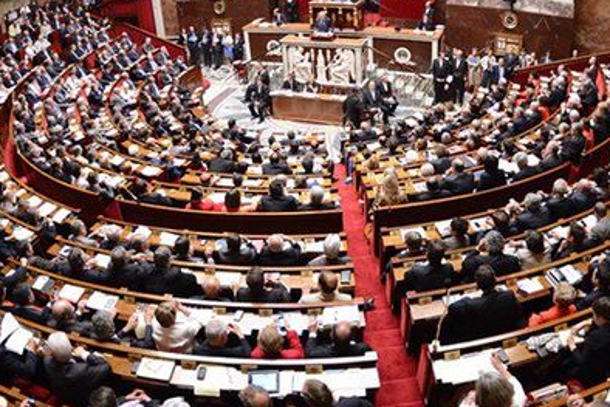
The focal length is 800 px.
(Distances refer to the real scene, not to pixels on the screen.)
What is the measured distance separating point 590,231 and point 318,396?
194 inches

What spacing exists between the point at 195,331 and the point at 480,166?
6.76 metres

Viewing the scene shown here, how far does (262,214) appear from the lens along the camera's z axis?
11.6 meters

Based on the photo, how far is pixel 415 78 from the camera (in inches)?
967

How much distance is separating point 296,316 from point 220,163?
6862 millimetres

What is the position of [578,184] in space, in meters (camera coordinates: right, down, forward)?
(3.78, -0.26, 11.10)

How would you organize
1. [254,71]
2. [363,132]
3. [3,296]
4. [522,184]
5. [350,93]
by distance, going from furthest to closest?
[254,71] → [350,93] → [363,132] → [522,184] → [3,296]

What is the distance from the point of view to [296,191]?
12836 millimetres

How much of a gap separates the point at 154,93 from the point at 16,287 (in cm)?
1258

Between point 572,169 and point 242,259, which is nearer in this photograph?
point 242,259

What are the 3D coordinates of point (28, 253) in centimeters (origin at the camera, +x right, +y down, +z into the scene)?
(-358, 64, 1042)

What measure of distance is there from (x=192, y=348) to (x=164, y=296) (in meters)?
1.12

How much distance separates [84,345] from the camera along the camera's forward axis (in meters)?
7.90

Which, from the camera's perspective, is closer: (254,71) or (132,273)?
(132,273)

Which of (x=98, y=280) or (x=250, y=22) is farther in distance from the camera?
(x=250, y=22)

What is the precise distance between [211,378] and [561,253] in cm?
455

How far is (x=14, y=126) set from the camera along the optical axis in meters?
17.2

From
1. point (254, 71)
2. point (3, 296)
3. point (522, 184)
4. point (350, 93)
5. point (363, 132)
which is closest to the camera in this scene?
point (3, 296)

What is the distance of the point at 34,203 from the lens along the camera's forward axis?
12641 millimetres

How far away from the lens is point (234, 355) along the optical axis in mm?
7694

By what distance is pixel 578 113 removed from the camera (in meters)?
15.2

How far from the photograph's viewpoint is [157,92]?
2122cm

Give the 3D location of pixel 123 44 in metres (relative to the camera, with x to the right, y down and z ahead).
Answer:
(-5.71, -5.00, 25.21)
